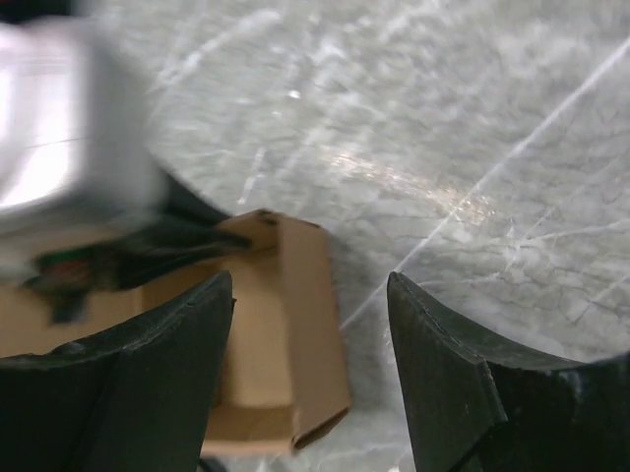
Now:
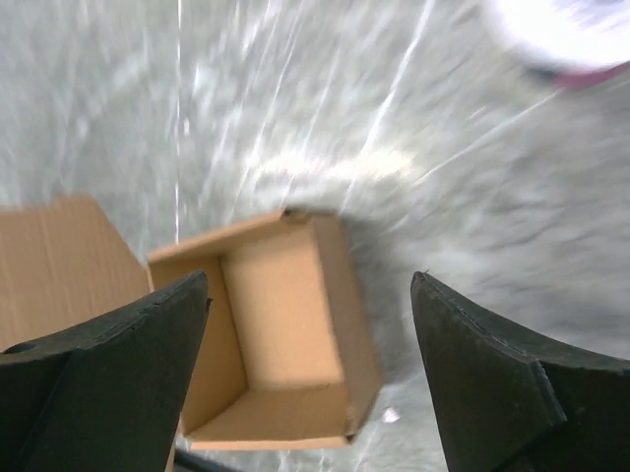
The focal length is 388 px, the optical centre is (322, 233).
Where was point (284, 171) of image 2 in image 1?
[380, 176]
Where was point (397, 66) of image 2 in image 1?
[554, 107]
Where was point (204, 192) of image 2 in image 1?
[286, 167]
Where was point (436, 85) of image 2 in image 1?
[594, 143]
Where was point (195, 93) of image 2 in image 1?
[316, 63]
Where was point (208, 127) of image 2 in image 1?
[316, 101]
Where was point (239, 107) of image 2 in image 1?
[357, 92]
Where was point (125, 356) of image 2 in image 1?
on the gripper
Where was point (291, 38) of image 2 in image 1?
[442, 39]
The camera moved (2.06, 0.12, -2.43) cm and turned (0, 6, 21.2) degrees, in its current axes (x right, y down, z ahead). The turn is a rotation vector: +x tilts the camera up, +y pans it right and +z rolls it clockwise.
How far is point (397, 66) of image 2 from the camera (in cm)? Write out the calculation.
In image 1: (554, 107)
Lens distortion: small
Without the rotation = (554, 107) rotated by (0, -6, -21.2) degrees = (446, 48)
Disparity in x = 446 − 397 = 49 px
Pixels from centre = 446 − 322 = 124 px
Depth = (focal length × move right − pixels from centre × move ahead) / disparity = (388 × 2.06 − 124 × (-2.43)) / 49 = (799.28 − (-301.32)) / 49 = 1100.6 / 49 = 22.5 cm
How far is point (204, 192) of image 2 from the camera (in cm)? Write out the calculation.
In image 1: (286, 167)
Lens distortion: small
Without the rotation = (286, 167) rotated by (0, -6, -21.2) degrees = (223, 191)
Disparity in x = 223 − 204 = 19 px
Pixels from centre = 223 − 322 = -99 px
Depth = (focal length × move right − pixels from centre × move ahead) / disparity = (388 × 2.06 − (-99) × (-2.43)) / 19 = (799.28 − 240.57) / 19 = 558.71 / 19 = 29.4 cm
